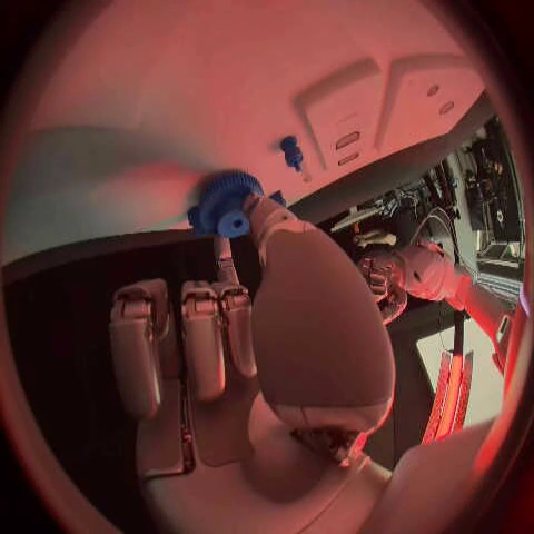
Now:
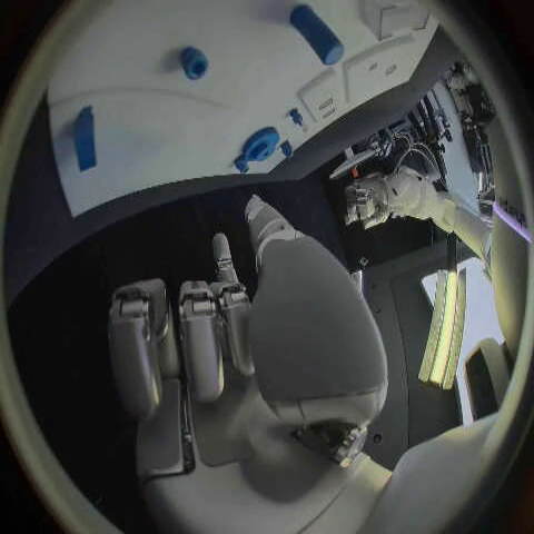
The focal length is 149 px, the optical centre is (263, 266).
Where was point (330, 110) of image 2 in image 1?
[352, 154]
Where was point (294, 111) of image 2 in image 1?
[288, 142]
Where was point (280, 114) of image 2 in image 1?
[260, 142]
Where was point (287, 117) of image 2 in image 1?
[276, 151]
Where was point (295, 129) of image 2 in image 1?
[290, 176]
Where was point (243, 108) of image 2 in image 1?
[155, 121]
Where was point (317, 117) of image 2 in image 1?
[330, 161]
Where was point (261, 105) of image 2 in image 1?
[205, 113]
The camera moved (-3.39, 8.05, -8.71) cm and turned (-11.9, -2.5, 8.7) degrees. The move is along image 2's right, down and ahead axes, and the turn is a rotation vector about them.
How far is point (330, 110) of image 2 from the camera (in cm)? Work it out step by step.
Same point in image 1: (352, 154)
Lens distortion: too large to triangulate
Depth by eye ≈ 18.2 cm
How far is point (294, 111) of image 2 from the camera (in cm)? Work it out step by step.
Same point in image 1: (288, 142)
Lens distortion: too large to triangulate
Depth by eye ≈ 16.3 cm
